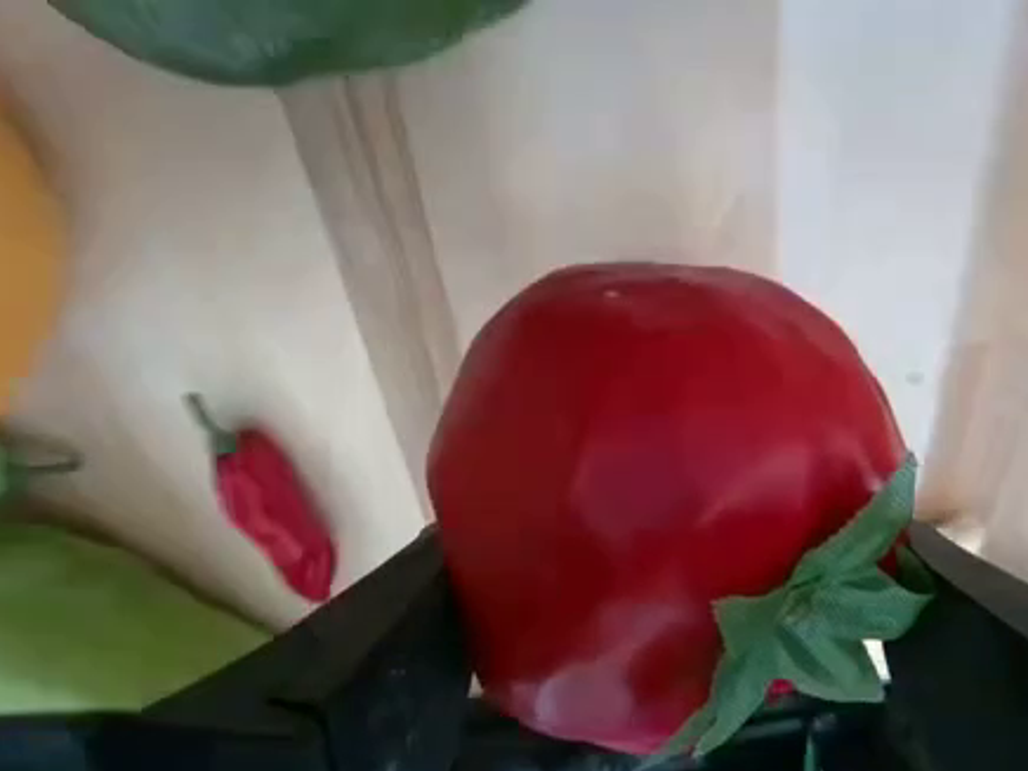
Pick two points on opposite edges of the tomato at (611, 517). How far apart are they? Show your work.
Actual span: about 5.5 cm
Edges: (446, 559), (903, 445)
Span in the image = sqrt((903 - 446)^2 + (559 - 445)^2) = 471 px
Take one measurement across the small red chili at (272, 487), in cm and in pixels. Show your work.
Actual span: about 1.9 cm
Edges: (227, 520), (298, 469)
Span in the image = sqrt((298 - 227)^2 + (520 - 469)^2) = 87 px
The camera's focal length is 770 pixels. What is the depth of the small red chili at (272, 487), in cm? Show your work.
Depth = focal length * actual span / span in the image = 770 * 1.9 / 87 = 16.8 cm
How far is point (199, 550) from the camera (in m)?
0.189
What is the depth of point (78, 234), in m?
0.139
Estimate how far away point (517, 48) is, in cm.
13.1
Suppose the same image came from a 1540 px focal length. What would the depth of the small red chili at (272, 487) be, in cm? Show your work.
Depth = focal length * actual span / span in the image = 1540 * 1.9 / 87 = 33.6 cm
